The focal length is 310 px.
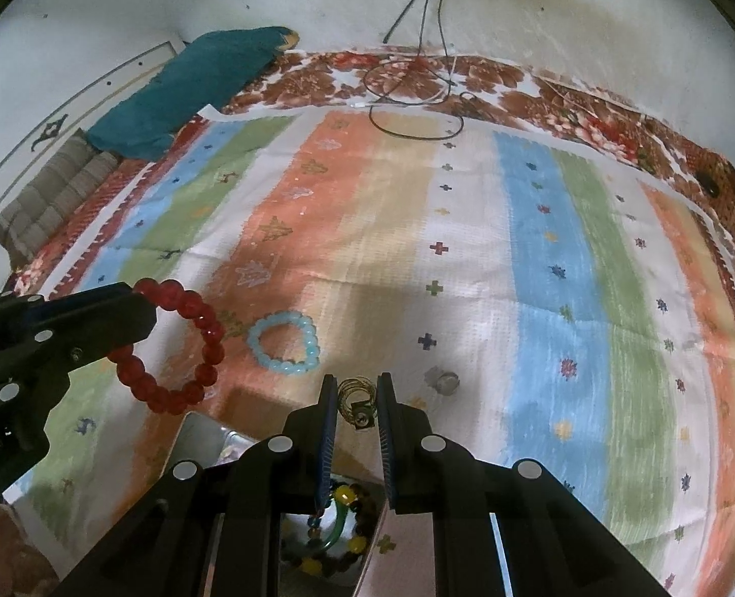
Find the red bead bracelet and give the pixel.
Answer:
[180,345]

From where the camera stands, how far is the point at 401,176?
40.1 cm

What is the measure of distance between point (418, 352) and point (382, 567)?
0.588 ft

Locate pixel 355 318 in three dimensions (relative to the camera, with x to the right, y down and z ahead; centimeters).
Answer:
(-1.1, 1.8, 28.4)

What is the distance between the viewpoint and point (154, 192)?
439 mm

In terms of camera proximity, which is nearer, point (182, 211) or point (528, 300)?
point (528, 300)

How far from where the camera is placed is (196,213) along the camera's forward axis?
386 mm

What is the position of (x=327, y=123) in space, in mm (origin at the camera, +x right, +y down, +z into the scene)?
(-71, -322, 505)

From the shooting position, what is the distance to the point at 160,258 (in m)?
0.34

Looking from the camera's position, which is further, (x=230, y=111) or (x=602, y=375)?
(x=230, y=111)

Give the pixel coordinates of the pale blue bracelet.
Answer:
[284,345]

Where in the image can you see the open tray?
(201, 436)

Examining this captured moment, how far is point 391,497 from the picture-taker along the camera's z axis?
66mm

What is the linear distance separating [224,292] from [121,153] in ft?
2.05

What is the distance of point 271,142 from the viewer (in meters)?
0.48

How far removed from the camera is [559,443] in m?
0.20

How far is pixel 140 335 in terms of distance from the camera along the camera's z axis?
0.302ft

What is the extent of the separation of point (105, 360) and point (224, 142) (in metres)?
0.46

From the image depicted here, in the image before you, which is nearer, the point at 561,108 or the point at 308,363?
the point at 308,363

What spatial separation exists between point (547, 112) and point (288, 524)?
84.0 centimetres
